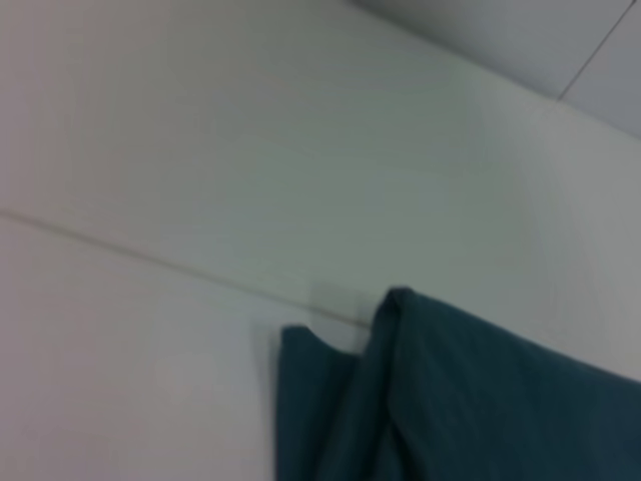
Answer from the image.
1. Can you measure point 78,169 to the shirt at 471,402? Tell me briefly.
approx 22.3 centimeters
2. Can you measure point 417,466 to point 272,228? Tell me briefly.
approx 15.5 centimeters
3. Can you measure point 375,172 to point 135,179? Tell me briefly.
approx 19.1 centimeters
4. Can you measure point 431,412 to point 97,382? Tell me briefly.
approx 13.8 centimeters
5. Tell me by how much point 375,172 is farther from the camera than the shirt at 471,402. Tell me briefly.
It's 15.9 centimeters deeper.
